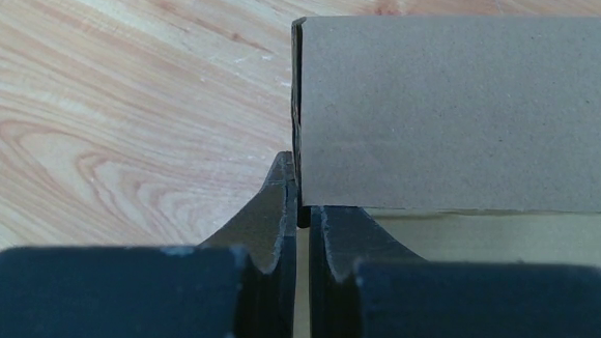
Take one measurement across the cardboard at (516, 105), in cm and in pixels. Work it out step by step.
Actual size ≈ 4.6 cm
Edges: (515, 210), (517, 18)
Size in the image = sqrt((517 - 515)^2 + (210 - 18)^2) = 192 px
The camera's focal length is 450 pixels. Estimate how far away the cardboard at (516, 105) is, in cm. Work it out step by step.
Distance = focal length * actual size / size in the image = 450 * 4.6 / 192 = 10.8 cm
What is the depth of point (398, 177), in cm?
10.1
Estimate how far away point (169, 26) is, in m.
0.211
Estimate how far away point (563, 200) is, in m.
0.097
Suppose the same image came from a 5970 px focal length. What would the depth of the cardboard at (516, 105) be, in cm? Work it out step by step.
Distance = focal length * actual size / size in the image = 5970 * 4.6 / 192 = 143.0 cm
